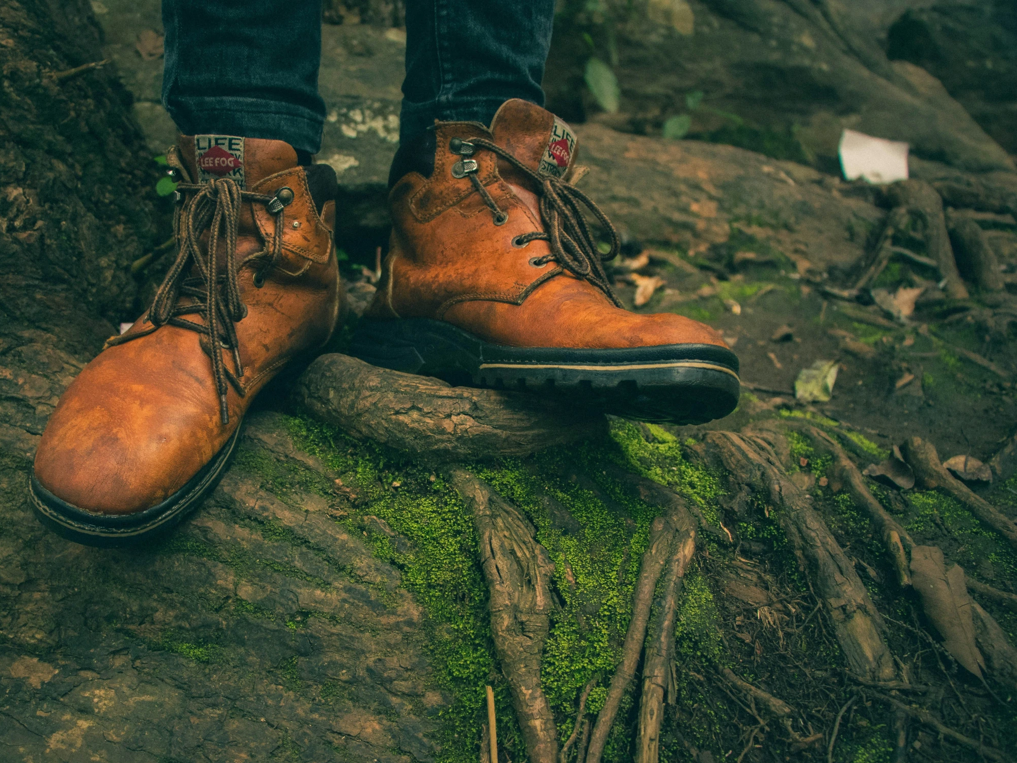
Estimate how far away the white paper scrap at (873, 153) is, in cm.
154.3
